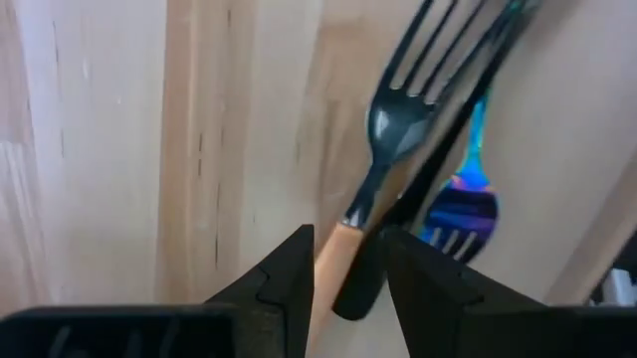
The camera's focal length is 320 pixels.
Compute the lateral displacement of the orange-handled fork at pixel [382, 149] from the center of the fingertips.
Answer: right: 0.011 metres
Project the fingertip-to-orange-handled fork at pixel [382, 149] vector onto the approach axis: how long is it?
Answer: 0.013 metres
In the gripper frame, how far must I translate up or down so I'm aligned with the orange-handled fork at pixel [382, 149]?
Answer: up: 0.028 metres
